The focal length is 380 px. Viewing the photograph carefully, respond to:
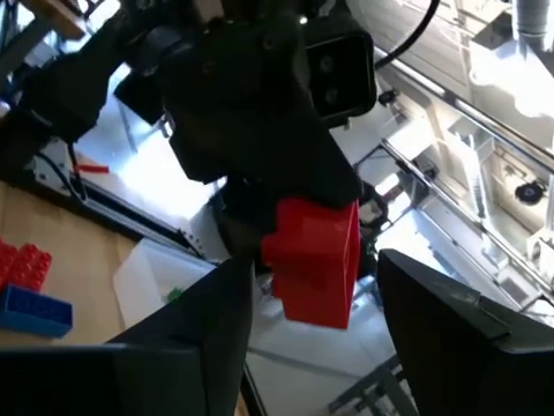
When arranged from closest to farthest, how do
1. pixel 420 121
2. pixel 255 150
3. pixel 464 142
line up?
pixel 255 150
pixel 464 142
pixel 420 121

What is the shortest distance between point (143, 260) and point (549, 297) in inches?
203.44

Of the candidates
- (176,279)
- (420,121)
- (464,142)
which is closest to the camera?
(176,279)

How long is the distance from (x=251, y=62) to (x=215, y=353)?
0.338ft

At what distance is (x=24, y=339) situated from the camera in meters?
0.35

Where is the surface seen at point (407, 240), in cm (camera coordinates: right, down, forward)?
(172.1, 42.9, 487.8)

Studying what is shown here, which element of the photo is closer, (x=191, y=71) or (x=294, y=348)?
(x=191, y=71)

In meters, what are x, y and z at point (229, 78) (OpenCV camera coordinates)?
(-0.017, -0.046, 0.133)

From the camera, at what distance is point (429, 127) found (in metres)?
4.70

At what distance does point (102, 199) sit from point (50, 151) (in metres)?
0.10

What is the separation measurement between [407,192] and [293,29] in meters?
4.99

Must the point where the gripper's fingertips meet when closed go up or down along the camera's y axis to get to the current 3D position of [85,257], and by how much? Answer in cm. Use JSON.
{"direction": "down", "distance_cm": 4.6}

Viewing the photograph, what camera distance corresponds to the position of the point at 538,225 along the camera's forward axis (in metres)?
4.37

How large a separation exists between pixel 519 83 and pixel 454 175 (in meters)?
2.33

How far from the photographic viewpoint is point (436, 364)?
0.08 m

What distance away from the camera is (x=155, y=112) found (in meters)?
0.27

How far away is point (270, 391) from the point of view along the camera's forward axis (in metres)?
2.34

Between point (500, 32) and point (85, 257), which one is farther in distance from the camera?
point (500, 32)

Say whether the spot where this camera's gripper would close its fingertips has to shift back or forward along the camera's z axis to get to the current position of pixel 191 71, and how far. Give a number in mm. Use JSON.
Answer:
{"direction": "forward", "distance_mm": 19}

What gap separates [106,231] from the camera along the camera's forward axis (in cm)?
57.0

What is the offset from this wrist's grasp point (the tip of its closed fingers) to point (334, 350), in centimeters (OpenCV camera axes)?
(56.9, 143.1, 370.1)

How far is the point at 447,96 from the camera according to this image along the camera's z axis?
11.124ft

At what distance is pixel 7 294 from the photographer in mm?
339

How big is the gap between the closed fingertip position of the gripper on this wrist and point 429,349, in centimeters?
3.7

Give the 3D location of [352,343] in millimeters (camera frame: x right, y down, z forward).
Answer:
(909, 1625, 4484)

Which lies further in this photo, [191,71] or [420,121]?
[420,121]

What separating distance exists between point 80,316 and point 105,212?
0.635 ft
